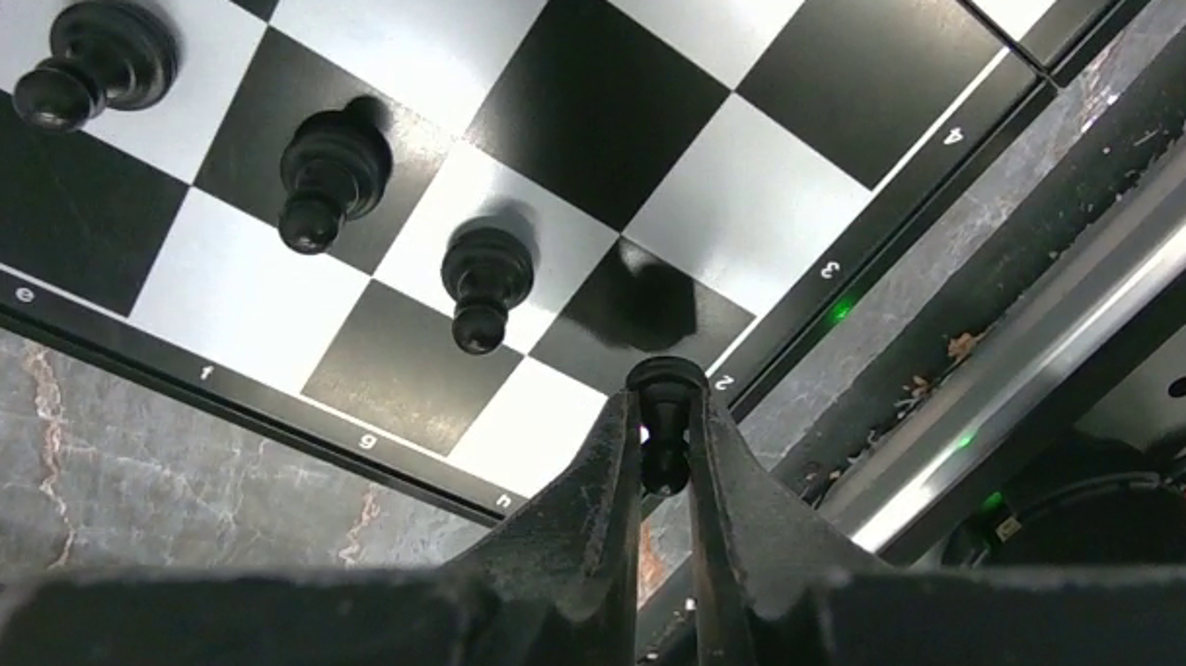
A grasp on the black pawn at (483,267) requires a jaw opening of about 1.4 centimetres.
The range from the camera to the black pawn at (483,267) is 14.0 centimetres.
